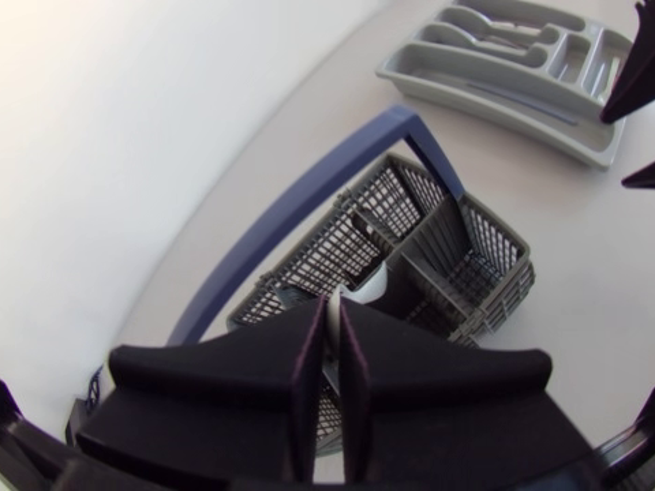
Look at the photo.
1. Between the organizer @ <505, 68> and the basket @ <411, 246>, how far is it?
A) 475 mm B) 297 mm C) 115 mm D) 185 mm
B) 297 mm
2. How far does the organizer @ <505, 68> lie from the point of view of this shot?
A) 541 mm B) 304 mm
B) 304 mm
3. Camera distance of the basket @ <411, 246>?
A) 452 mm B) 218 mm C) 105 mm D) 50 mm
B) 218 mm
4. Judge whether point <163, 183> lies more than 1000 mm away from the camera.
A) No B) Yes
A) No
5. Could you estimate how much farther point <449, 117> is from the camera than point <489, 251>?
A) 503 mm B) 263 mm C) 138 mm D) 962 mm
C) 138 mm
6. Measure how far point <214, 152> and point <441, 253> are from each other.
A) 871 mm B) 544 mm
B) 544 mm
7. need distance point <163, 183> to point <449, 117>
A) 361 mm B) 561 mm
B) 561 mm
8. Which is closest to the camera between point <214, 152> and point <441, 253>?
A) point <441, 253> B) point <214, 152>
A) point <441, 253>
